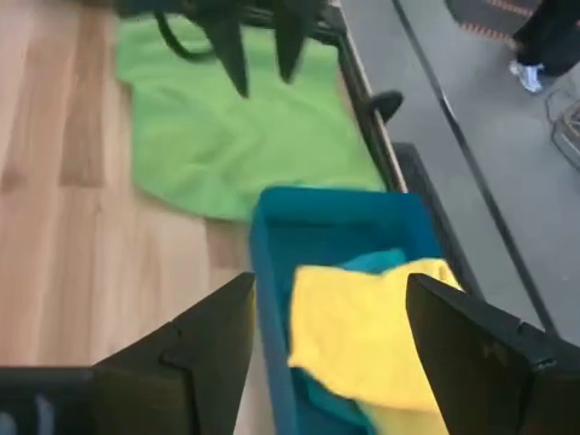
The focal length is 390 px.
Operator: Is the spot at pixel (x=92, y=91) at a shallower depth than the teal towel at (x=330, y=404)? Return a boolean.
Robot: false
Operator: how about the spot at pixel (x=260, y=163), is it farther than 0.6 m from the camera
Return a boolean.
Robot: false
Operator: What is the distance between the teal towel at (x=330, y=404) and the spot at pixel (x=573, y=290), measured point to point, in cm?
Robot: Going straight from the teal towel at (x=330, y=404) to the spot at pixel (x=573, y=290) covers 205.2 cm.
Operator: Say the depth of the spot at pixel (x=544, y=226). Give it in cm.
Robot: The spot at pixel (x=544, y=226) appears at a camera distance of 204.9 cm.
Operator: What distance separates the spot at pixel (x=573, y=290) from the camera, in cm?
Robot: The camera sees the spot at pixel (x=573, y=290) at a depth of 187.2 cm.
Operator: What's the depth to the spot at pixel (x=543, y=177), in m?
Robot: From the lens, the spot at pixel (x=543, y=177) is about 2.299 m away.
